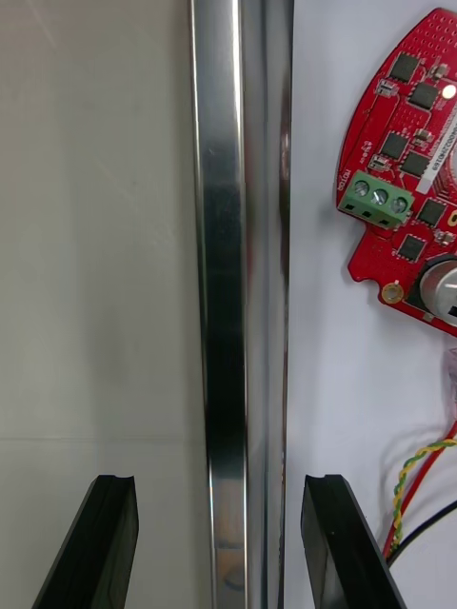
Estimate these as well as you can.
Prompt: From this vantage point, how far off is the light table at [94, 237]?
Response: about 116 mm

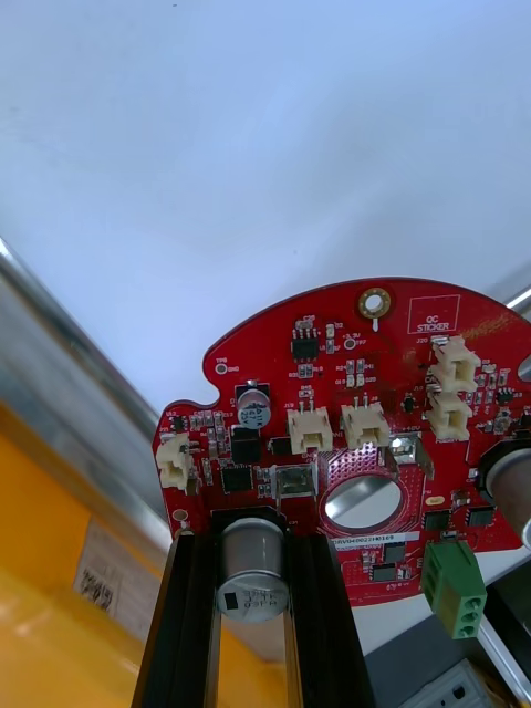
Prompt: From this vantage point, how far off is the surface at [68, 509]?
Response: about 170 mm

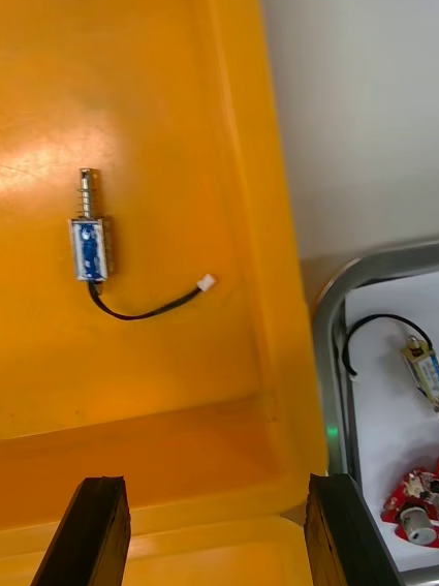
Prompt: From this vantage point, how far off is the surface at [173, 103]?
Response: about 191 mm

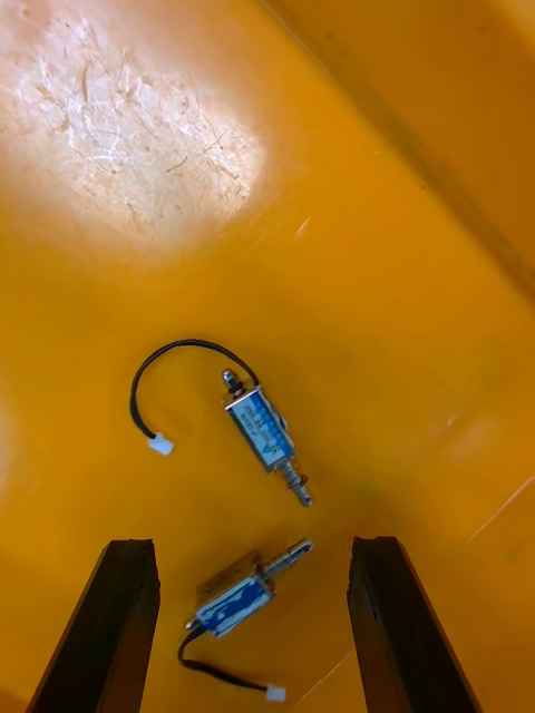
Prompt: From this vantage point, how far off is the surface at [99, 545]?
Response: about 175 mm

